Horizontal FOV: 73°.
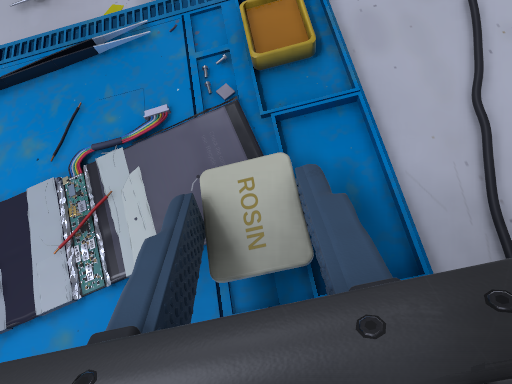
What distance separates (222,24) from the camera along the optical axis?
0.250 m

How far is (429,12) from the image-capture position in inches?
8.87

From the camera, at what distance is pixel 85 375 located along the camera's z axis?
62mm

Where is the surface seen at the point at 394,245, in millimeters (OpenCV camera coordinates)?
(69, 27, 173)

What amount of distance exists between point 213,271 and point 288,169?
55 mm

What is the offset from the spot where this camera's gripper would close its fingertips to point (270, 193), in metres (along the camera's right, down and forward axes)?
(0.010, -0.003, 0.001)

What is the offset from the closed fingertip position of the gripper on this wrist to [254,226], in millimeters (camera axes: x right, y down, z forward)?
(3, 12, -4)

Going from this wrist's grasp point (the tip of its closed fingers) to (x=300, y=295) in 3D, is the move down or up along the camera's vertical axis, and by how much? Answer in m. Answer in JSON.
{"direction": "down", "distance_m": 0.047}

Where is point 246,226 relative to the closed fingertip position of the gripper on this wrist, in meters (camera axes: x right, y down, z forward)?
(-0.001, 0.012, -0.004)

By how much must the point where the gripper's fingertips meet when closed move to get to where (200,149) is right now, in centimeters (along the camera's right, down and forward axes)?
(-3.0, -2.8, 5.2)

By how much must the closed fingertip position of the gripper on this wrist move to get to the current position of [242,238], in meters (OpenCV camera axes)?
(-0.003, 0.017, -0.006)

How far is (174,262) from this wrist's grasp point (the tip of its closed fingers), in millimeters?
53

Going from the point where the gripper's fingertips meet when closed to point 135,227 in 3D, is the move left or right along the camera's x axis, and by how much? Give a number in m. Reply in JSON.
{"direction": "left", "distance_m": 0.064}

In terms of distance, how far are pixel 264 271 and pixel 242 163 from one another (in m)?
0.052

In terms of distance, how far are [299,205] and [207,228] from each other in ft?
0.136

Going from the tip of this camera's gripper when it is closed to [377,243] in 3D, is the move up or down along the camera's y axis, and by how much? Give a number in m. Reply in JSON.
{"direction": "down", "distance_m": 0.023}

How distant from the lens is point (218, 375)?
55 millimetres

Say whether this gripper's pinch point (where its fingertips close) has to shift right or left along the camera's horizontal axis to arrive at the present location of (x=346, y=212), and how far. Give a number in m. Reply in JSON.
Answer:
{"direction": "right", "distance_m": 0.031}

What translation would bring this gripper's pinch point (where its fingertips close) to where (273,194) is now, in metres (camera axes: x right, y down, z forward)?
(0.011, -0.002, 0.000)

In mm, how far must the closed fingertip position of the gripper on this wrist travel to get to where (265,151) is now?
57
